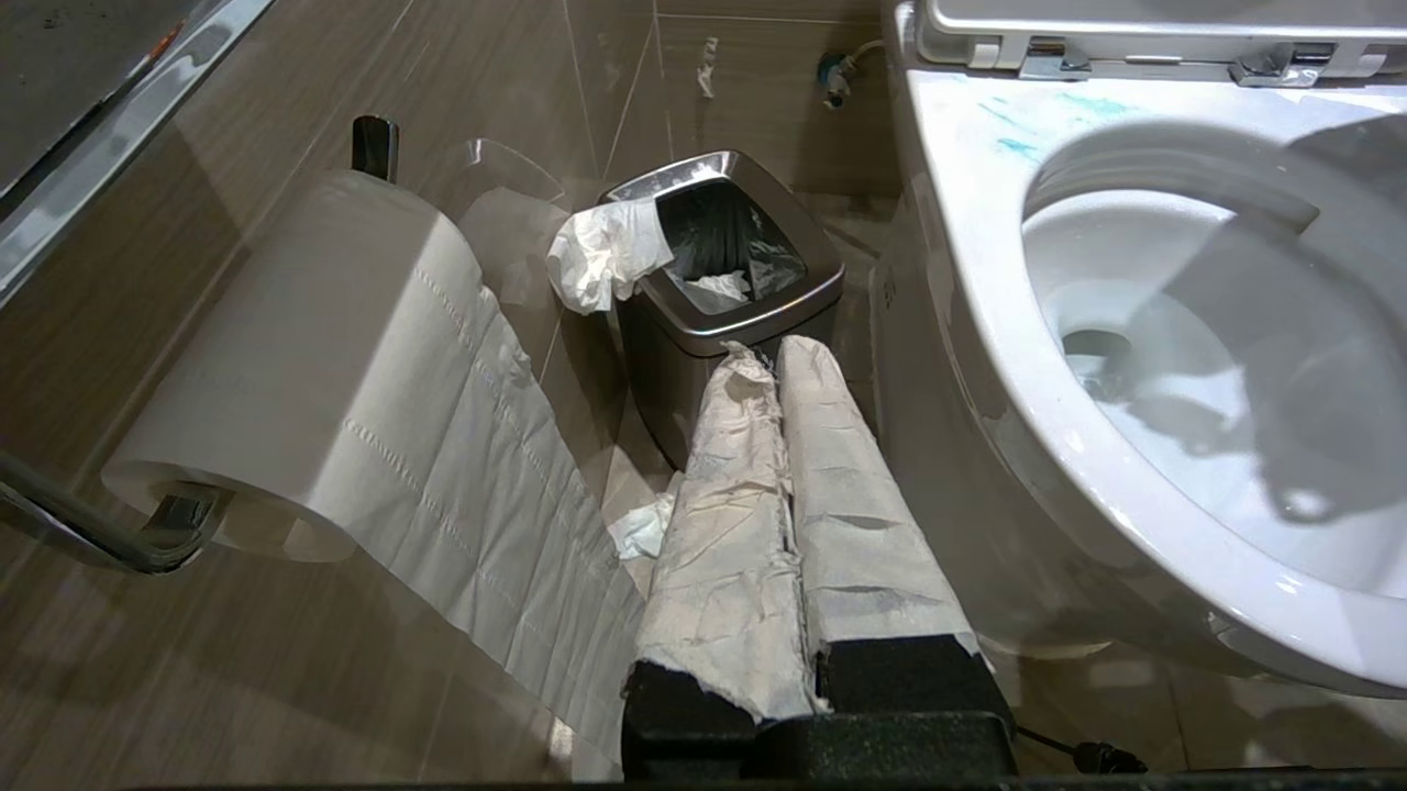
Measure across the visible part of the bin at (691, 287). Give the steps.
Physical span ≈ 21.8 cm
Edge pixels: (623, 346), (796, 199)
Apparent span = √((796 - 623)² + (346 - 199)²) = 227 px
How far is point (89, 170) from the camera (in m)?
0.195
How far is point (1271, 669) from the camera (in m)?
0.360
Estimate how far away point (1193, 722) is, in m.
0.692
